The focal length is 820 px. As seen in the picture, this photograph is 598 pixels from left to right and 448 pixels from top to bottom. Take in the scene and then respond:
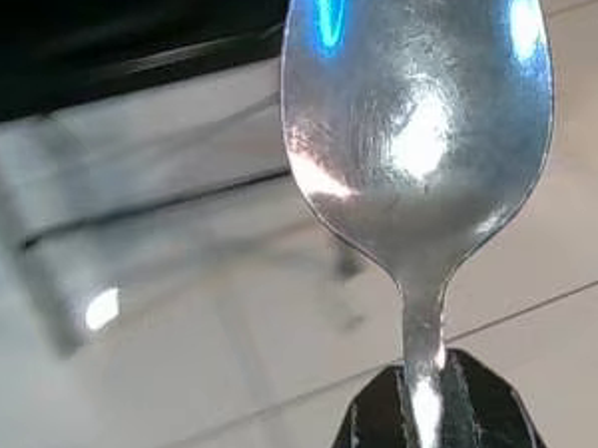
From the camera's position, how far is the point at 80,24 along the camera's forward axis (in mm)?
895

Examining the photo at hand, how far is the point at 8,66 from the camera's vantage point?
88.0 centimetres

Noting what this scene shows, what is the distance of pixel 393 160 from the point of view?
113 mm

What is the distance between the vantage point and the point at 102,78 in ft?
2.891

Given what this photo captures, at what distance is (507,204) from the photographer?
0.369 ft

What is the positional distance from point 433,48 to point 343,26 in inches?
0.54

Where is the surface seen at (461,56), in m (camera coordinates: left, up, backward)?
(-0.023, 0.024, -0.114)

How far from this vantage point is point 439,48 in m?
0.114

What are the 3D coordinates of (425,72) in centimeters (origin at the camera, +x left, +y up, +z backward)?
(-1.8, 2.1, -11.4)

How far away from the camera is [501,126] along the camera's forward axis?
0.370 ft

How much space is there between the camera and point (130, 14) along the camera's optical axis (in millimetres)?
895

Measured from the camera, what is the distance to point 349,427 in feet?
0.279

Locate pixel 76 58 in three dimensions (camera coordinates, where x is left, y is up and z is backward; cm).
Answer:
(23.4, 17.5, -88.8)

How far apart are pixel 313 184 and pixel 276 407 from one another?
0.869 meters

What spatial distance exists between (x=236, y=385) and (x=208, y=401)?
0.039m
